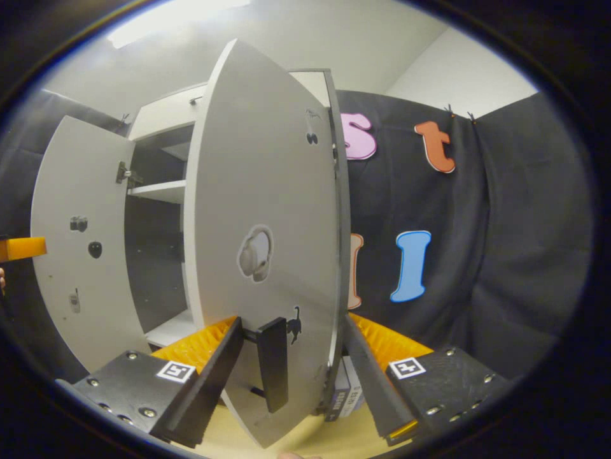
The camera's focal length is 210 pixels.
Operator: what is distance of the surface at <214, 164> to the camera
A rough figure will do.
Robot: Looking through the camera, the surface at <214, 164> is about 13 cm away.
Operator: is the surface at <125, 276> nearer to camera compared to the surface at <374, 256>
Yes or no?
Robot: yes
Operator: Estimate, in the real 3D scene, the distance from the surface at <400, 113> to the surface at <454, 243>. A rough figure will do.
Robot: The Euclidean distance from the surface at <400, 113> to the surface at <454, 243> measures 63 cm.
Operator: Would you say the surface at <454, 243> lies more than 90 cm from where the camera is? Yes or no?
Robot: no
Operator: The surface at <400, 113> is how far from the camera? A rough figure will do.
Robot: The distance from the camera to the surface at <400, 113> is 66 cm.
Operator: Estimate depth: the surface at <382, 190>. A rough figure will do.
Robot: The depth at the surface at <382, 190> is 64 cm.
Operator: Please tell me the depth of the surface at <431, 215> as seen from the camera. A rough figure will do.
Robot: The depth of the surface at <431, 215> is 64 cm.
